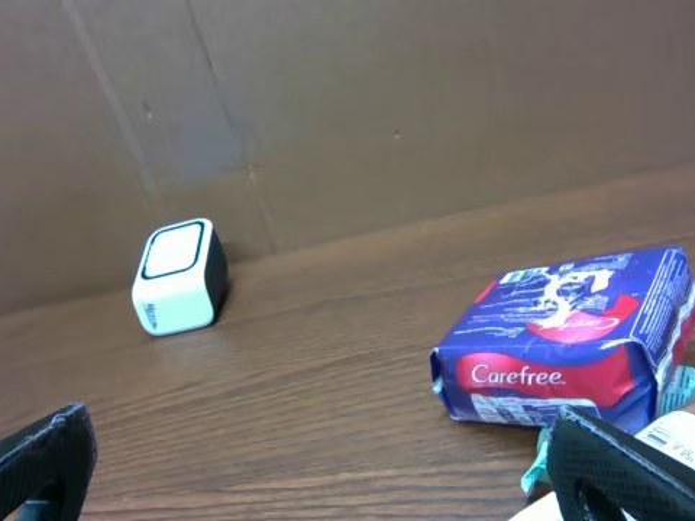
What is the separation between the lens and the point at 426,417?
331 millimetres

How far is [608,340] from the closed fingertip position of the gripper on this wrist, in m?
0.18

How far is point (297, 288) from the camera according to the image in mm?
553

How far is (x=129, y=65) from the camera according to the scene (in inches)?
22.09

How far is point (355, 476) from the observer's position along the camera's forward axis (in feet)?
0.99

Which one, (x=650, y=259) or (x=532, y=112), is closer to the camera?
(x=650, y=259)

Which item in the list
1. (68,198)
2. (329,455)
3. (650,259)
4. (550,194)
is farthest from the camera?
(68,198)

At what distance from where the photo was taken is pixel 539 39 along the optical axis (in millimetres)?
532

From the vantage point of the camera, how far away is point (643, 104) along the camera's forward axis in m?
0.56

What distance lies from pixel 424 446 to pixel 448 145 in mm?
392

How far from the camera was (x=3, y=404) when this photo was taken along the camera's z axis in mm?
487

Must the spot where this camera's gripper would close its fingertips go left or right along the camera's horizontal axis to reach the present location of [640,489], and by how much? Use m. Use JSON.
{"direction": "right", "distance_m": 0.049}

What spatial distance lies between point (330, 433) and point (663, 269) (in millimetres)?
233

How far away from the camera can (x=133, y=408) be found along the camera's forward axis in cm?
42.3

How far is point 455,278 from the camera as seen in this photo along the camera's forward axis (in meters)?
0.48

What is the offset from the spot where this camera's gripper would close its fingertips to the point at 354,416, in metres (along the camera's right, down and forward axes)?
(0.011, 0.081, 0.254)

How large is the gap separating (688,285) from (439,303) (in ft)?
0.67

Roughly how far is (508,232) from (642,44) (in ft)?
0.82

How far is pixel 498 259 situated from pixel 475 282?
0.156 feet

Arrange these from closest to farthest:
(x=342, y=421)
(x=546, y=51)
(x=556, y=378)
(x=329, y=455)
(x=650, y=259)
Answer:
(x=556, y=378) → (x=650, y=259) → (x=329, y=455) → (x=342, y=421) → (x=546, y=51)

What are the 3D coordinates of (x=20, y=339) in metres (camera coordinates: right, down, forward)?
(-0.460, 0.111, 0.630)

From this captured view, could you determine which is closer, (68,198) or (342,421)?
(342,421)

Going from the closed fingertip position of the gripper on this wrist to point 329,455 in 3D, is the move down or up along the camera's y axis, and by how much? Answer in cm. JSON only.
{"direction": "down", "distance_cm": 9.9}

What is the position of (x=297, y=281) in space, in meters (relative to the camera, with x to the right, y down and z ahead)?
(-0.061, 0.025, 0.568)

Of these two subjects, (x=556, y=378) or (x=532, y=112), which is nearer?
(x=556, y=378)

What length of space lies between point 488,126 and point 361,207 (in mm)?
186

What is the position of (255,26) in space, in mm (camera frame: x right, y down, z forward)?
(-107, -272, 537)
